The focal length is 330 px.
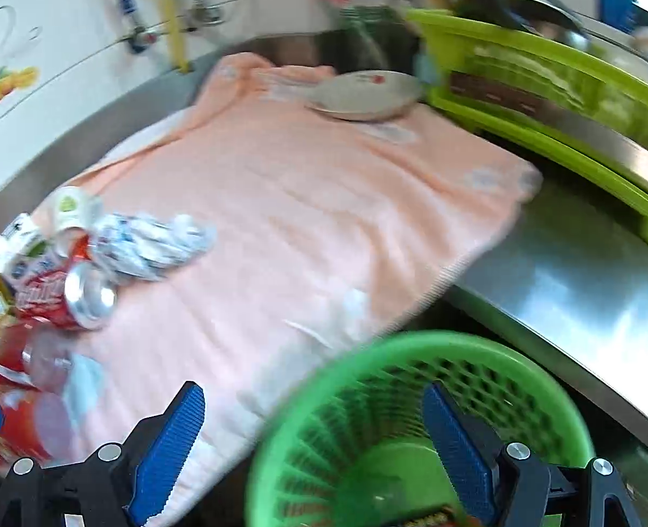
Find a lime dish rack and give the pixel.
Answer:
(581,103)

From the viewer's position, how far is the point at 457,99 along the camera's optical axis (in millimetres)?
357

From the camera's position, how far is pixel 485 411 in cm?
28.6

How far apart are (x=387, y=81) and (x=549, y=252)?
0.404 meters

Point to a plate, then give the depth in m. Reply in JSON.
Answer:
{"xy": [366, 92], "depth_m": 0.504}

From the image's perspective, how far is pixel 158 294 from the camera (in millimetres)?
282

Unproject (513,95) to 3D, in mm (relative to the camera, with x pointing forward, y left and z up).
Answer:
(284, -205, 187)

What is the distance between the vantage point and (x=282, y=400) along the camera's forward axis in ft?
0.802

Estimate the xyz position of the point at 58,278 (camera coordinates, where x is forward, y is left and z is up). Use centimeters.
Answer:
(22.6, 23.6, -0.7)

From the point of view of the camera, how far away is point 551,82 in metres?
0.254

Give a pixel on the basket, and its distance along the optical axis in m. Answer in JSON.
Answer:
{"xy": [290, 449], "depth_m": 0.221}

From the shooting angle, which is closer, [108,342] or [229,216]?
[108,342]

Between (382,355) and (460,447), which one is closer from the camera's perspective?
(460,447)

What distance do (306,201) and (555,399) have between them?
30.0cm

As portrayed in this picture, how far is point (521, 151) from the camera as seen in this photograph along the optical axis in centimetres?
38.0

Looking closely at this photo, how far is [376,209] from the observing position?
30.8cm

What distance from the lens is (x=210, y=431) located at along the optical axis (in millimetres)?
206

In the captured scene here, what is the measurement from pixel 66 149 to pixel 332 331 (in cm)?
54.2

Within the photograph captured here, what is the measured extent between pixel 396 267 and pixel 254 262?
0.405 feet

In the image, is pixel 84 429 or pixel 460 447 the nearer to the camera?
pixel 460 447

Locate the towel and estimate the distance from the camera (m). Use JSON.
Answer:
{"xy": [312, 200], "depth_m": 0.336}

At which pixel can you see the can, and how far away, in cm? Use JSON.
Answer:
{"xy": [69, 294], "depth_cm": 22.1}
